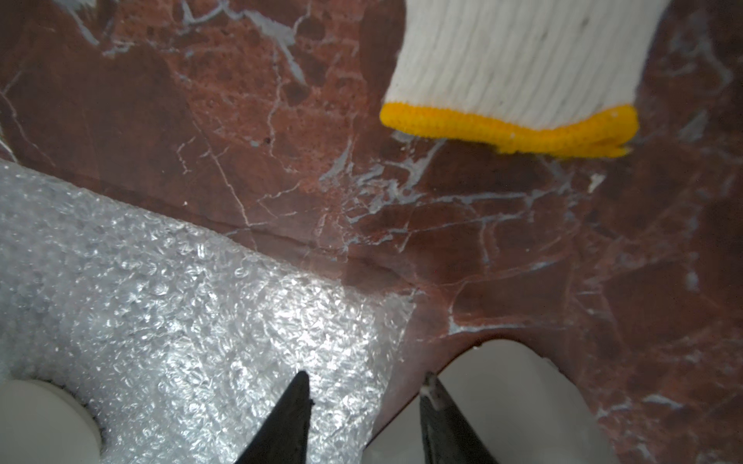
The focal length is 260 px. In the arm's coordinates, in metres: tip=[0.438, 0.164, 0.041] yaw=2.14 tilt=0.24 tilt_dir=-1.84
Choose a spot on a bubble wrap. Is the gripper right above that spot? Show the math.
Bubble wrap: pixel (176, 327)
Spot straight below the gripper: (374, 327)
Offset right in the image ≈ -0.111 m
Offset up in the image ≈ -0.014 m
Image right, in the arm's axes = (cos(yaw), sin(yaw)) = (cos(2.14), sin(2.14)) = (-0.539, 0.842)
Image up, in the arm's axes = (-sin(yaw), cos(yaw)) = (-0.842, -0.539)
Move = offset right × image right + offset up × image up = -0.111 × (-0.539, 0.842) + (-0.014) × (-0.842, -0.539) = (0.072, -0.086) m
New position = tip + move = (0.438, 0.164) + (0.072, -0.086) = (0.510, 0.078) m
Length of the move = √(0.072² + (-0.086)²) = 0.112 m
Lined up (within 0.02 m)? 0.112 ≥ 0.02, so no
